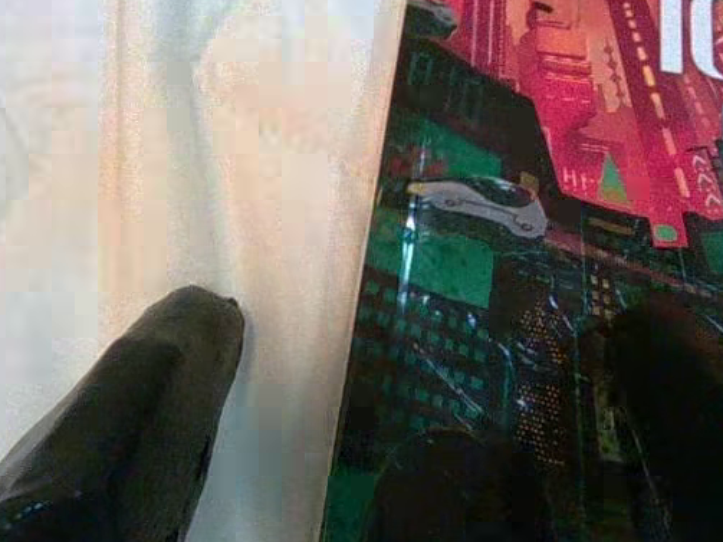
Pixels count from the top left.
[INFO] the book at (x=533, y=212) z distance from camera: 10.7 centimetres.
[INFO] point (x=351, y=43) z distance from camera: 11.8 centimetres.
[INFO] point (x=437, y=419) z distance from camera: 9.4 centimetres.
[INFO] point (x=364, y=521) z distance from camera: 8.9 centimetres.
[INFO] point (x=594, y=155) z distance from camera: 10.9 centimetres.
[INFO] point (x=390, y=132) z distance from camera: 11.4 centimetres.
